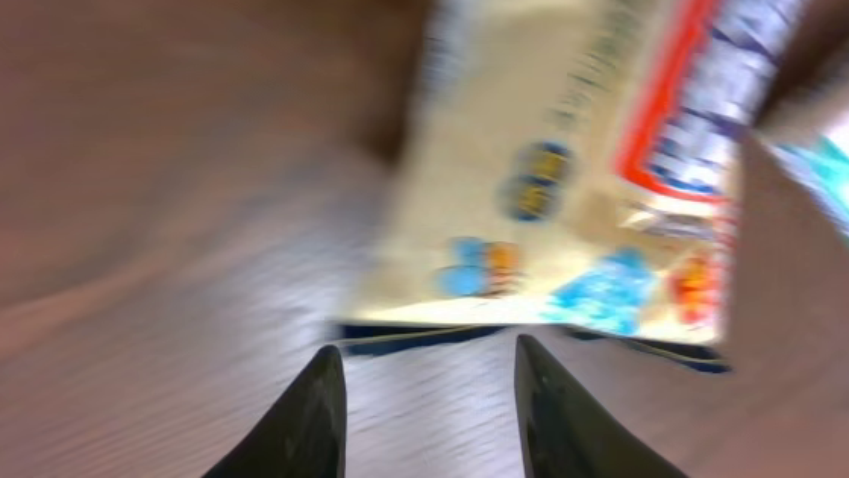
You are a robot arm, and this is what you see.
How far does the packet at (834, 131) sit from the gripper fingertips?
roughly 5.6 inches
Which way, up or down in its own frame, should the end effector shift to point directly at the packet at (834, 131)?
up
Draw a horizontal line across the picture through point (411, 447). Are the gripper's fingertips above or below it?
above
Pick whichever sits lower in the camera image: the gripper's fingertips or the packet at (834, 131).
the gripper's fingertips
